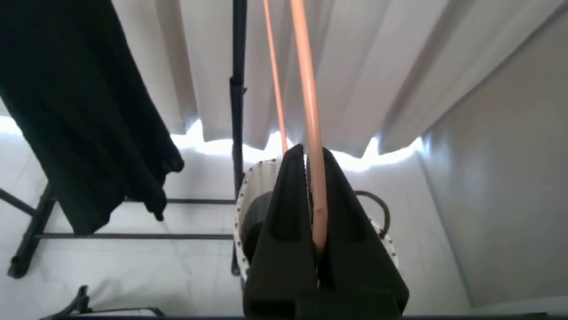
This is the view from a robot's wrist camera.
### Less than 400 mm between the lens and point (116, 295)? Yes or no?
no

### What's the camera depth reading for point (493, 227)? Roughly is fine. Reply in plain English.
Seen from the camera, point (493, 227) lies at a depth of 1050 mm.

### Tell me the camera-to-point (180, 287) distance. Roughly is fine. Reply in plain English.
Point (180, 287) sits 1021 mm from the camera.

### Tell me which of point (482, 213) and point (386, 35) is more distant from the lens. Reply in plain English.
Measured from the camera, the farther of point (482, 213) and point (386, 35) is point (482, 213).

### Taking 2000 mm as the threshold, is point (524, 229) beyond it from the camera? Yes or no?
no

